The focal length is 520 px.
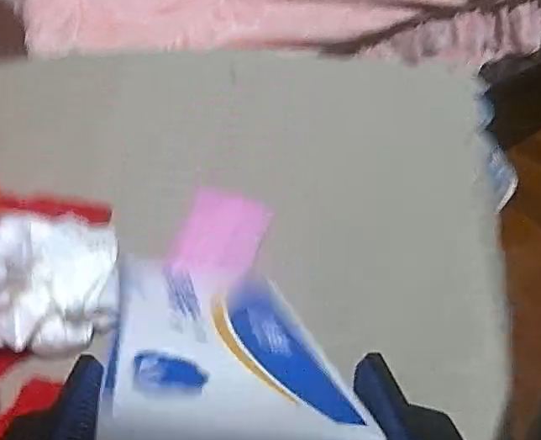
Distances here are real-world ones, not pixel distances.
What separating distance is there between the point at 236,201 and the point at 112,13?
45.2cm

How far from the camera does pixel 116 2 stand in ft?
1.934

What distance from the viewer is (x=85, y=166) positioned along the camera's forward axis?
0.312 meters

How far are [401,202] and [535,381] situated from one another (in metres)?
0.621

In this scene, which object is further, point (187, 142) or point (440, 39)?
point (440, 39)

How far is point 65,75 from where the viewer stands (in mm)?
426

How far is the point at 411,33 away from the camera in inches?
30.83

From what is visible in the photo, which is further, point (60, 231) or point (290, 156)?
point (290, 156)

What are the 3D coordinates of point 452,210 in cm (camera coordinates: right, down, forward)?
(9.8, -0.5, 26.6)

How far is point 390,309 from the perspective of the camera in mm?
218

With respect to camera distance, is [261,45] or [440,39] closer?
[261,45]

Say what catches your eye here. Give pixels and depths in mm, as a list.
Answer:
- pink paper (221,227): 232 mm
- white crumpled tissue (44,286): 192 mm

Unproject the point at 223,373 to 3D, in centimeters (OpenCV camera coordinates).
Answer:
(-0.9, 3.1, 10.1)

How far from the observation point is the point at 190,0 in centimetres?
61.8

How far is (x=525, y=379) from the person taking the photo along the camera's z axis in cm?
71.5

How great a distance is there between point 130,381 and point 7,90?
0.422 meters

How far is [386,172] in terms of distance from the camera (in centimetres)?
29.1

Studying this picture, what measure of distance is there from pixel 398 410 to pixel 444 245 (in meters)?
0.166
